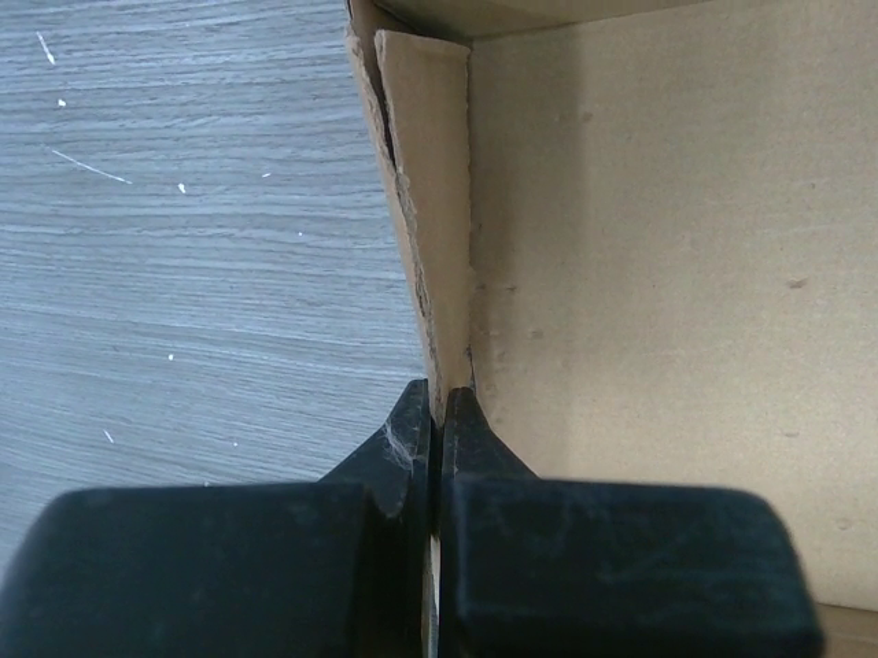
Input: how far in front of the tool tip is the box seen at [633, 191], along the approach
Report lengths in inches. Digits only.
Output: 1.5
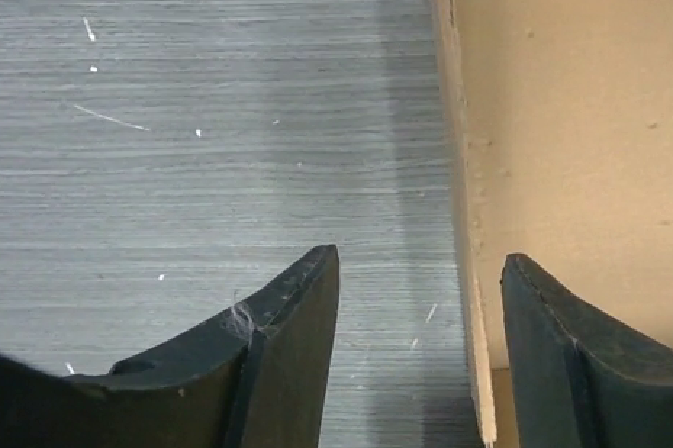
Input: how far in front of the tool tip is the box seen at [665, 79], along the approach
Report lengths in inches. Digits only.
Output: 4.6
